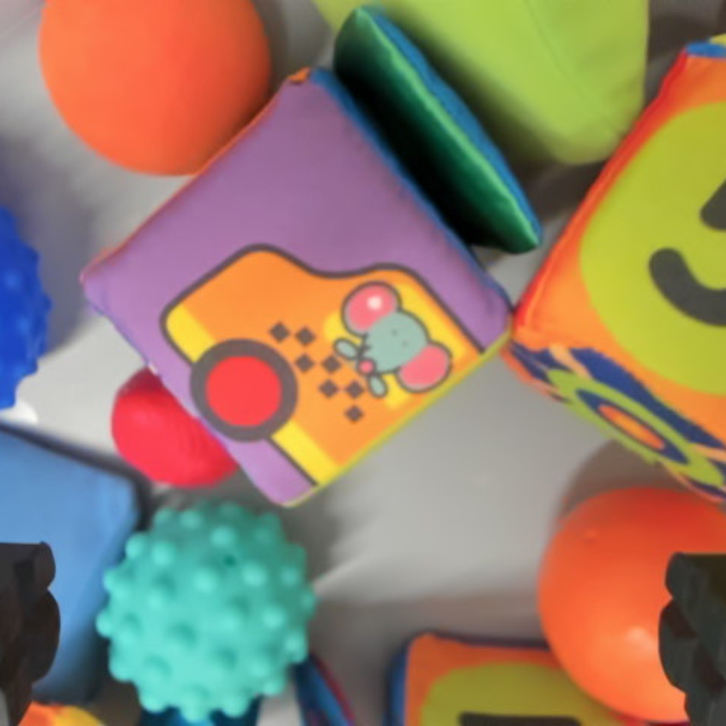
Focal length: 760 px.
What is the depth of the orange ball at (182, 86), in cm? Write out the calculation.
True size ≈ 5.7 cm
Opposite edges: (47, 86), (268, 86)
Apparent size = 268 - 47 = 221 px
Depth = focal length * true size / apparent size = 760 * 5.7 / 221 = 19.6 cm
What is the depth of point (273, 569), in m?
0.240
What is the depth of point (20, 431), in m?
0.272
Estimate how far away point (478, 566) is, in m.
0.287
